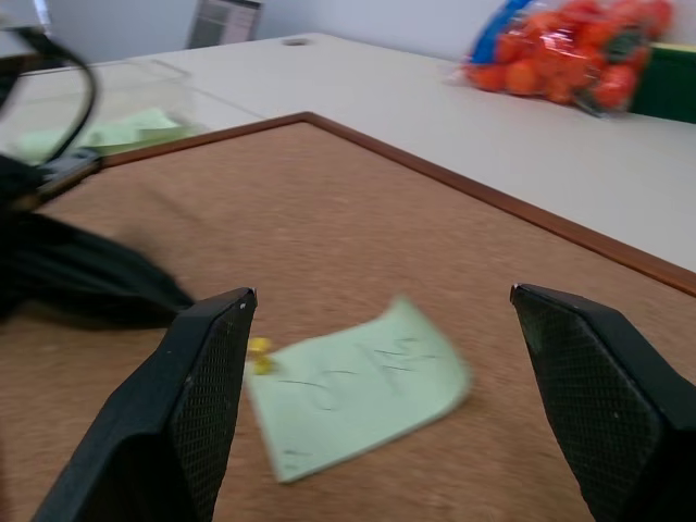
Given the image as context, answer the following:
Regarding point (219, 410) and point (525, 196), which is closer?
point (219, 410)

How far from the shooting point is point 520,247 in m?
0.225

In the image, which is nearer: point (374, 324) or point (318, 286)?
point (374, 324)

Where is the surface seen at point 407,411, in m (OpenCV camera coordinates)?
(0.022, 0.050, 0.142)

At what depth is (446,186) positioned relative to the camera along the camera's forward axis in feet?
0.929

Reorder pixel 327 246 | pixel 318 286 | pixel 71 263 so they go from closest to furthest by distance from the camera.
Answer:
pixel 71 263
pixel 318 286
pixel 327 246

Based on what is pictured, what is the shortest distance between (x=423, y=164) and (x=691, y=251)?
16.8 cm

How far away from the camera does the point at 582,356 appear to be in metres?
0.074

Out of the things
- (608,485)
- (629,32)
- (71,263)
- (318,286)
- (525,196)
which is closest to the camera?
(608,485)

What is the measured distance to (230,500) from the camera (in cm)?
11.8

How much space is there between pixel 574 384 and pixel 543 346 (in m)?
0.014

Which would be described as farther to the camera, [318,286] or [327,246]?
[327,246]

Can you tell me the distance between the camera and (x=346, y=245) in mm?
224

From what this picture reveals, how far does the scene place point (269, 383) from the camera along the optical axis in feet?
0.496

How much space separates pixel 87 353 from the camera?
162 mm

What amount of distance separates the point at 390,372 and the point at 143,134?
302 millimetres

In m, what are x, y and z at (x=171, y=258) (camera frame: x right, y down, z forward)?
(-0.084, -0.002, 0.212)

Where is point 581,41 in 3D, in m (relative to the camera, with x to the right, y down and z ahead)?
(0.249, -0.229, 0.438)

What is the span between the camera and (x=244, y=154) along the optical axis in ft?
1.060

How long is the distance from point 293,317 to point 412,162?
0.177 meters

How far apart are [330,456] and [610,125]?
1.471ft

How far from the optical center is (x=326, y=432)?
5.35 inches

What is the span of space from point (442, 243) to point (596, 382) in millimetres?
160
